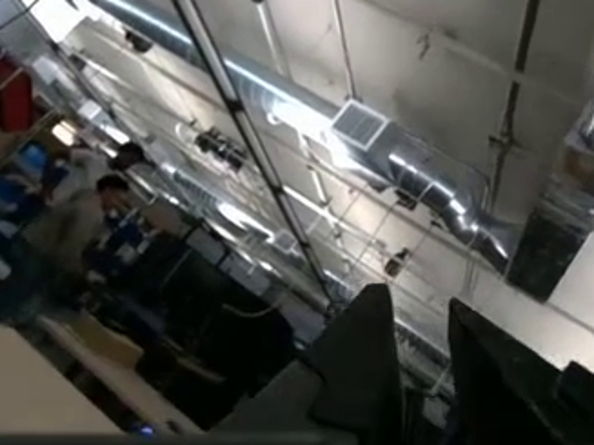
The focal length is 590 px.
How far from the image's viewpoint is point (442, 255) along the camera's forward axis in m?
5.108

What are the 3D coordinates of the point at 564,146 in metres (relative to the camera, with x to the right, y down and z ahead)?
(1.347, -0.384, 2.827)

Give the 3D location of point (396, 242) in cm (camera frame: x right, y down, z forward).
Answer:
(95.9, 18.9, 554.4)

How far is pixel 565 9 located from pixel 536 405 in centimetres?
311.4

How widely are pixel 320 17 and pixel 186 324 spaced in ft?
8.222

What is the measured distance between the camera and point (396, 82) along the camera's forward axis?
405.9cm

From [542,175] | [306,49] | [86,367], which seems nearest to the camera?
[86,367]

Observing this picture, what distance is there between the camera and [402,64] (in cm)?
387.3

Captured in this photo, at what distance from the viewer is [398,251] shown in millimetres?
5580

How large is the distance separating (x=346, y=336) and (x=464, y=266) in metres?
5.141

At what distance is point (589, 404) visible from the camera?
6.2cm

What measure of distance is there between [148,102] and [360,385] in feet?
22.796

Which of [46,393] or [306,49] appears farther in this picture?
[306,49]

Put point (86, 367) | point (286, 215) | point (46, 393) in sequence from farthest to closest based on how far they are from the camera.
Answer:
point (286, 215), point (86, 367), point (46, 393)

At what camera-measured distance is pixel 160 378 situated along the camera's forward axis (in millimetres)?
4397

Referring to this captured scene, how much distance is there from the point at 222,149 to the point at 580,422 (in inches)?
242.58

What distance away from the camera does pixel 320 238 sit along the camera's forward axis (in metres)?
6.062

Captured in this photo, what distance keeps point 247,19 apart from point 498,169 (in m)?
2.436

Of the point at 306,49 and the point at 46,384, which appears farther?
the point at 306,49

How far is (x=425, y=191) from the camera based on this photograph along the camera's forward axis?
4242 millimetres

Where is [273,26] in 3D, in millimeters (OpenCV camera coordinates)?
(-179, -1568, 4701)

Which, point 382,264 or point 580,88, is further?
point 382,264

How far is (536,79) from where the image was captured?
3.122 meters
